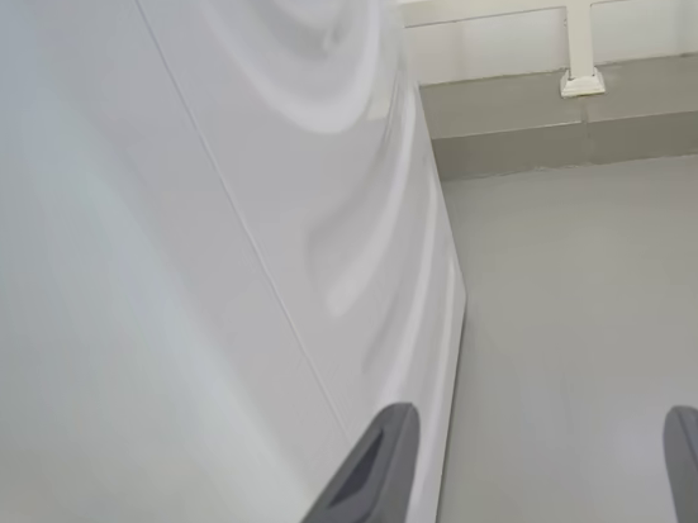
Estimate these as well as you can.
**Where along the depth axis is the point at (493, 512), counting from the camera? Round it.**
I'd say 49 centimeters.

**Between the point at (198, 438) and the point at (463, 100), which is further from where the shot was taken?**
The point at (463, 100), I'd say.

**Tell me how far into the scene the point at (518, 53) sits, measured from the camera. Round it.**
Roughly 98 centimeters.

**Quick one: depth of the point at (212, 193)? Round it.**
Roughly 25 centimeters from the viewpoint.

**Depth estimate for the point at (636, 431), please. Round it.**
I'd say 50 centimeters.

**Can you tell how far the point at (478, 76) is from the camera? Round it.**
Roughly 103 centimeters.

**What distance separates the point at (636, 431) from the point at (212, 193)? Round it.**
The distance is about 43 centimeters.

